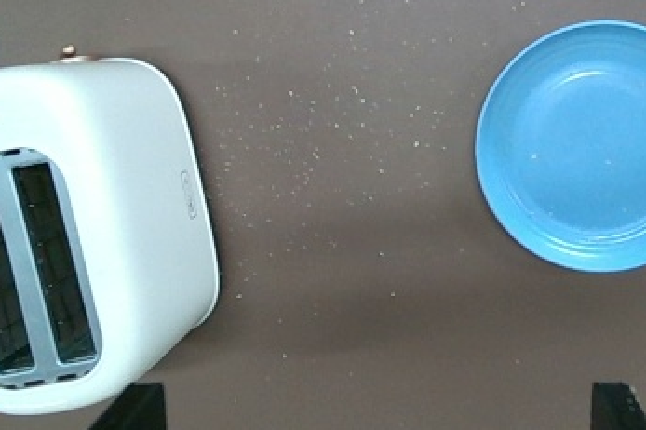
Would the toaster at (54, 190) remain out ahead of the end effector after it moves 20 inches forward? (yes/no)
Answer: no
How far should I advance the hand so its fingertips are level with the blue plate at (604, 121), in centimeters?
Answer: 42 centimeters
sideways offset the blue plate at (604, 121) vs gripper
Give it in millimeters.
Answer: 151 millimeters to the right
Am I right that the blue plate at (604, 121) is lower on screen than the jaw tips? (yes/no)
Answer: no
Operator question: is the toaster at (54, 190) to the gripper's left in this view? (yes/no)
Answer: yes
